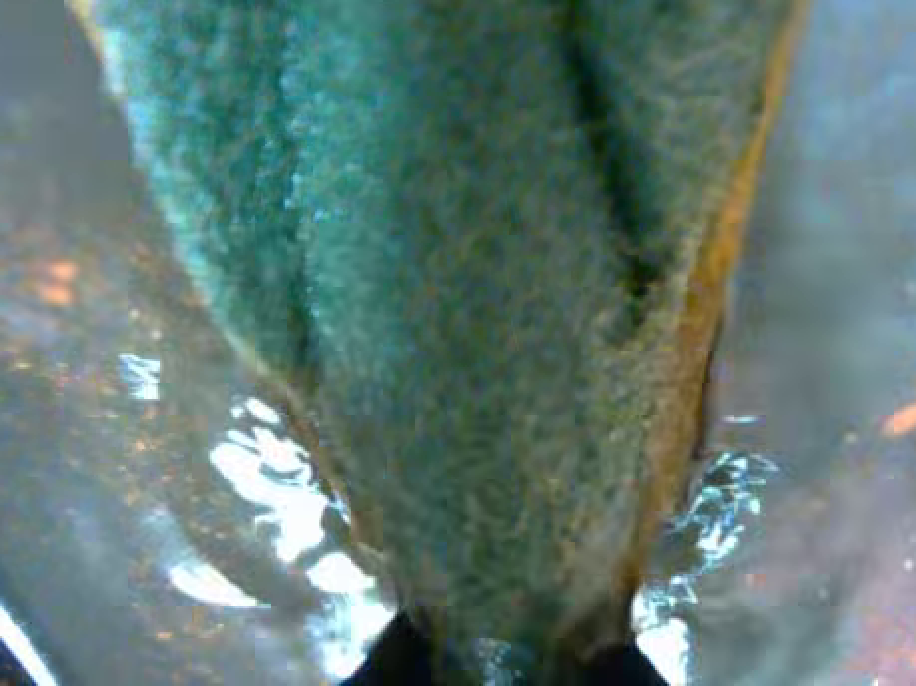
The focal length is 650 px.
need to line up on the green sponge located at (469, 268), how much each way
(Unit: m) Roughly is fine.
=> Left by 0.00 m / up by 0.05 m
